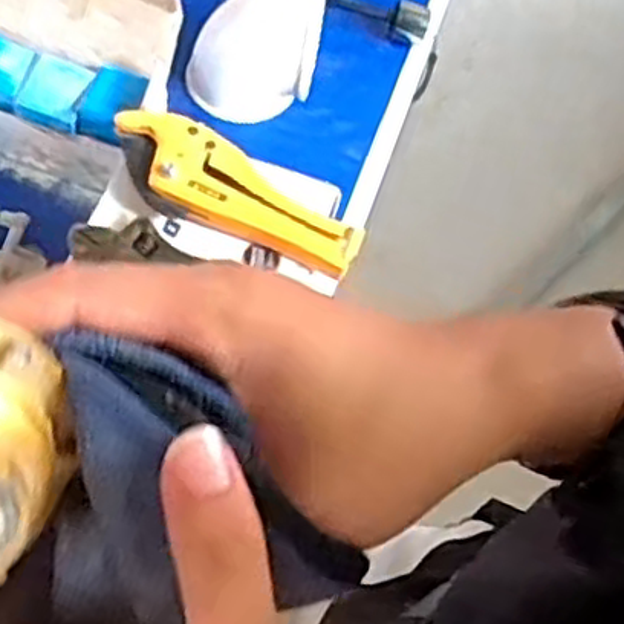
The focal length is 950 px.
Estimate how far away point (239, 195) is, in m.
0.74
